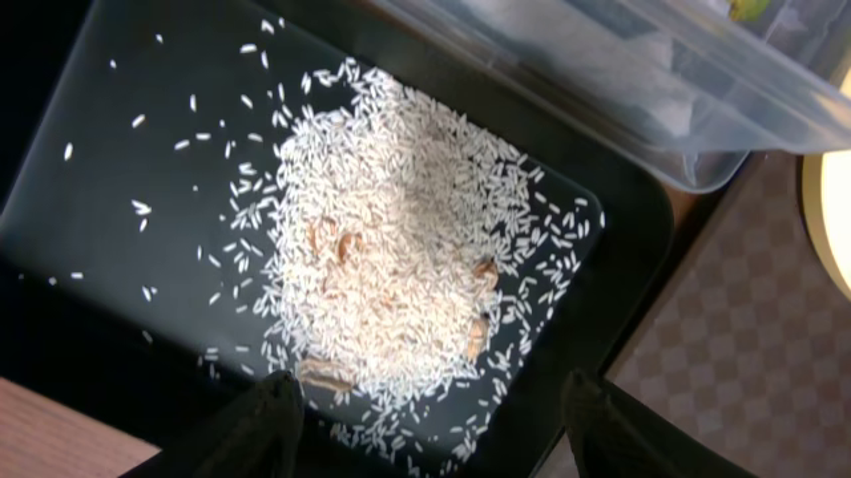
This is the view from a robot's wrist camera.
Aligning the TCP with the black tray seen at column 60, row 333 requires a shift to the left.
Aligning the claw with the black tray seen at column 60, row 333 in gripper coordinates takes 164 mm left and 50 mm down.
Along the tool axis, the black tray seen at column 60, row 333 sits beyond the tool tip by 82 mm.
